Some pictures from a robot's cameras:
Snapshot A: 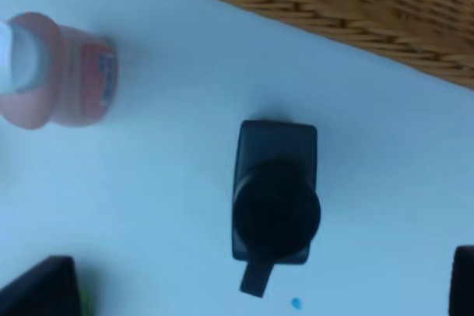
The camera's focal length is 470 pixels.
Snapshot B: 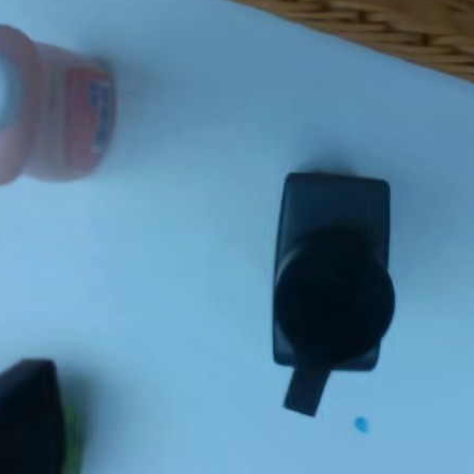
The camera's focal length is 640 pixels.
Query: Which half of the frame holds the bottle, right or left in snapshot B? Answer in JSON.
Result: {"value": "left"}
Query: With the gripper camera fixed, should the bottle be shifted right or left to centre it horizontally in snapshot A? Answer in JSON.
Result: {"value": "right"}
